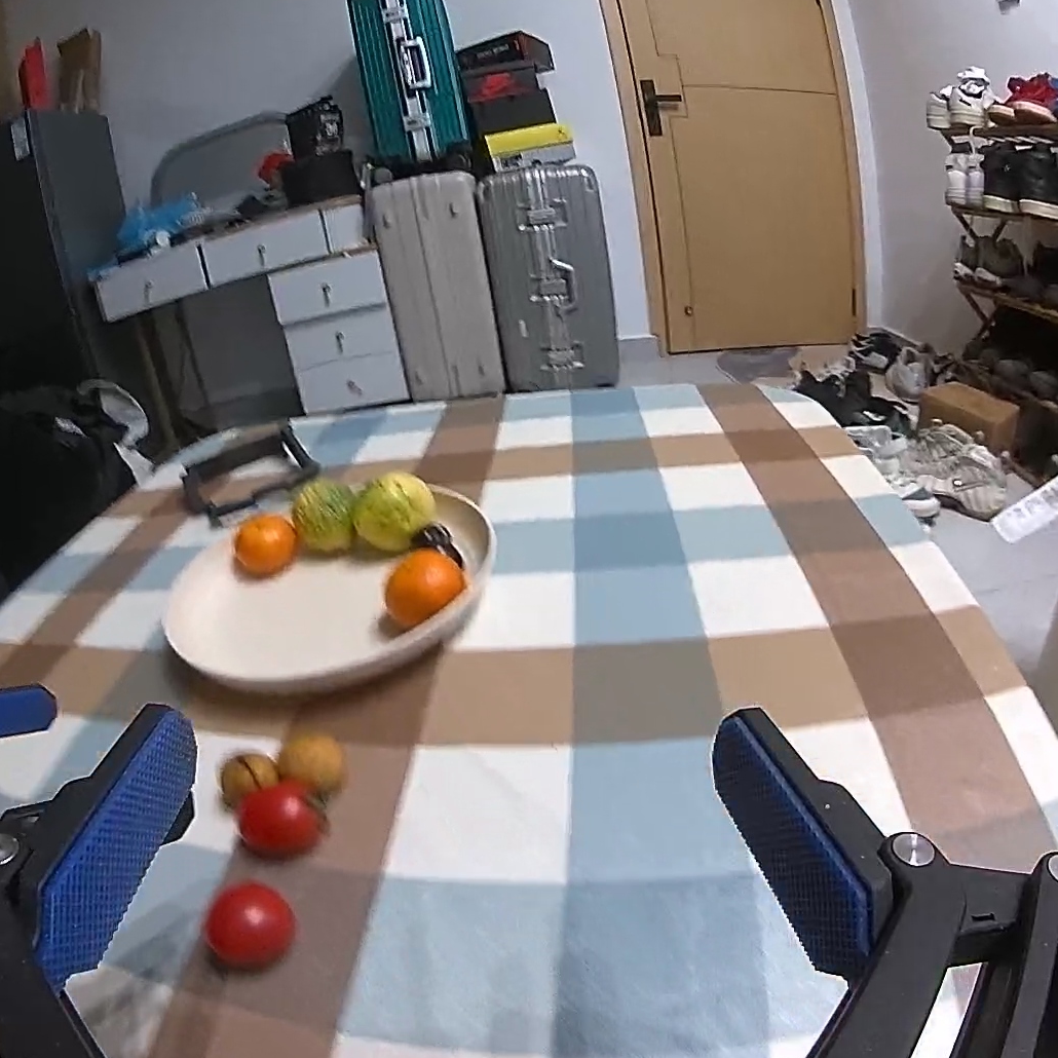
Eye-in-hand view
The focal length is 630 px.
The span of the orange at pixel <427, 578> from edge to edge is 4.0 centimetres.
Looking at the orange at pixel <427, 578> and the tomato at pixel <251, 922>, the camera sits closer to the tomato.
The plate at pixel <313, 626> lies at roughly 34.2 centimetres from the camera.
